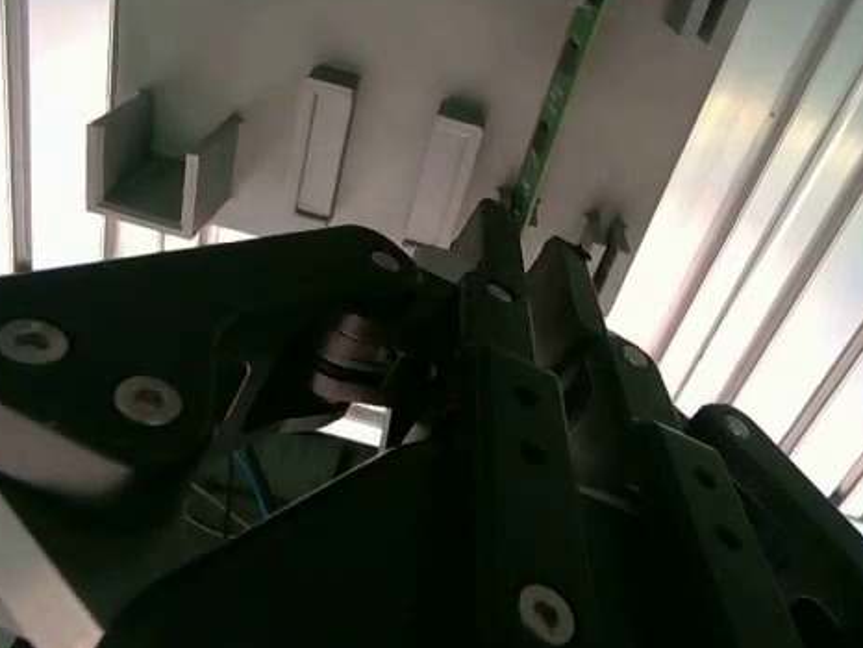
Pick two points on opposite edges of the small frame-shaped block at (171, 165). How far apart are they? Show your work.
True size ≈ 5.0 cm
Opposite edges: (87, 142), (230, 182)
Size in the image = sqrt((230 - 87)^2 + (182 - 142)^2) = 148 px
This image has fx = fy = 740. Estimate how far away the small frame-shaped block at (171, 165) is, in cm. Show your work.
Depth = focal length * true size / size in the image = 740 * 5.0 / 148 = 25.0 cm
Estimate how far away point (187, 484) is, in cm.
7.2
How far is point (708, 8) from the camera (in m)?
0.230
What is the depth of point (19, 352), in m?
0.071
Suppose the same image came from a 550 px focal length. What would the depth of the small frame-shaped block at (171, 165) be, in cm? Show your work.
Depth = focal length * true size / size in the image = 550 * 5.0 / 148 = 18.6 cm
